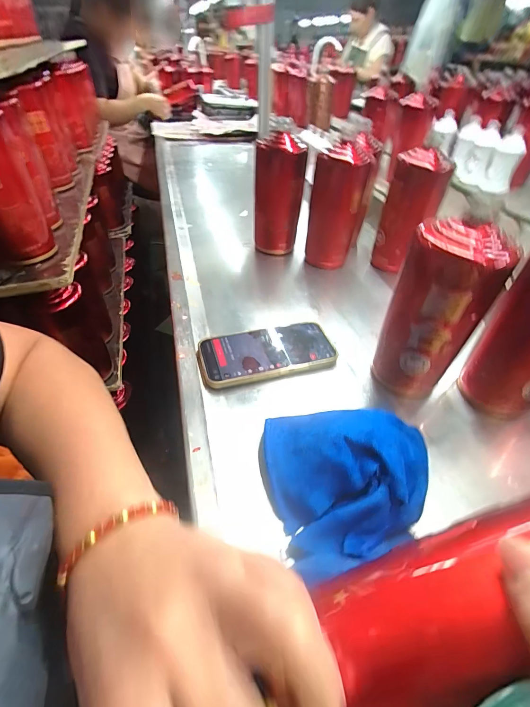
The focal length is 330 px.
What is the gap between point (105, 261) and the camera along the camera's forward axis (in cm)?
75.7

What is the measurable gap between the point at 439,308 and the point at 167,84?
142.3 centimetres

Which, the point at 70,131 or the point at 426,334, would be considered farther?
the point at 70,131

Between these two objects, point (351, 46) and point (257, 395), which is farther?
point (351, 46)

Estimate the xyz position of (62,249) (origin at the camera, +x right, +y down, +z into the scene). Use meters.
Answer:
(-0.284, -0.146, 0.466)

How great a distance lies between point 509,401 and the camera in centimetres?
32.9

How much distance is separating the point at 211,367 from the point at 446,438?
0.270 m

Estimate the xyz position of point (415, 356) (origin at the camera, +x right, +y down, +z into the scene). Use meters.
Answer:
(0.147, 0.003, 0.324)

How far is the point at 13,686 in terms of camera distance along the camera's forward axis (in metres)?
0.127

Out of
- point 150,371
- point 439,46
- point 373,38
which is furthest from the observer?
point 373,38

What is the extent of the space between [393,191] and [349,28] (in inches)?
67.20

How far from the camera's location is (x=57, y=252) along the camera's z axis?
0.462 metres

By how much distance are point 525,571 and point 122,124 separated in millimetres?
1616

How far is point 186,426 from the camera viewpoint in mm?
324

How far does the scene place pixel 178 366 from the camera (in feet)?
1.262

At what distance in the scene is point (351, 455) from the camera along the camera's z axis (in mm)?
252

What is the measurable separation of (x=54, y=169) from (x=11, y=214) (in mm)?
294

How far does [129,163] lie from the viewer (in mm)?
1310

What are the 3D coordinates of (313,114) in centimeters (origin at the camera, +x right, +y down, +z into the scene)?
(15.3, -76.0, 105.8)

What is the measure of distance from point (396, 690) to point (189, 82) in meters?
1.612

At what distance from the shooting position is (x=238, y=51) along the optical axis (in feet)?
4.855

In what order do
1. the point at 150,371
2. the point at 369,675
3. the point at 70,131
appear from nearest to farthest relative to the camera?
the point at 369,675 → the point at 70,131 → the point at 150,371

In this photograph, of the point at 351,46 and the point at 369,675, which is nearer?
the point at 369,675
